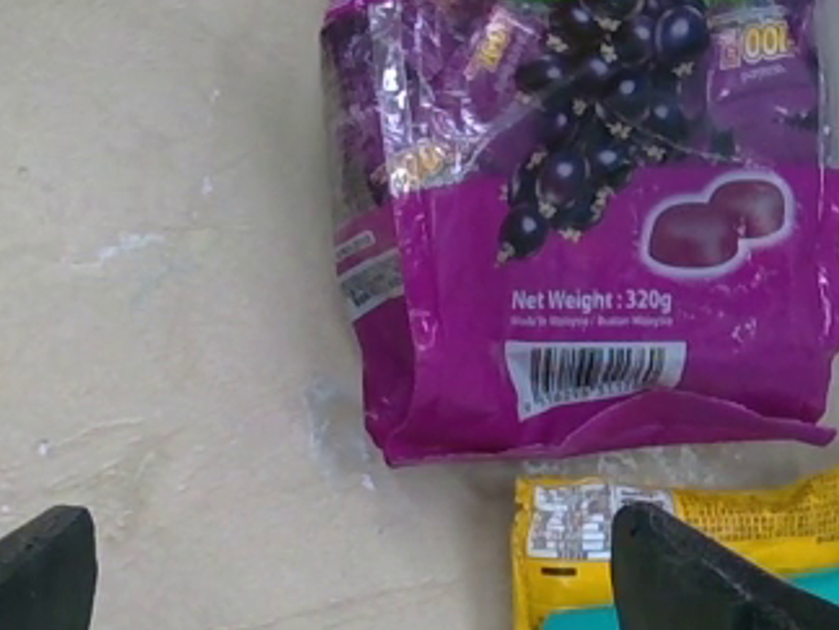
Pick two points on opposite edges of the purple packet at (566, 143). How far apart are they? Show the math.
Physical span ~ 12.4 cm
Opposite edges: (353, 155), (827, 130)
Span in the image = sqrt((827 - 353)**2 + (155 - 130)**2) = 475 px
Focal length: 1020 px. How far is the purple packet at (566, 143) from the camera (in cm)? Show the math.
Depth = focal length * physical span / span in the image = 1020 * 12.4 / 475 = 26.6 cm
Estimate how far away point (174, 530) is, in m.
0.298
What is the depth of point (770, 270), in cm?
26.3
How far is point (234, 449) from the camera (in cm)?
30.1
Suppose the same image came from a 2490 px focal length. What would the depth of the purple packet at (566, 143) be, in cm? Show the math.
Depth = focal length * physical span / span in the image = 2490 * 12.4 / 475 = 65.0 cm
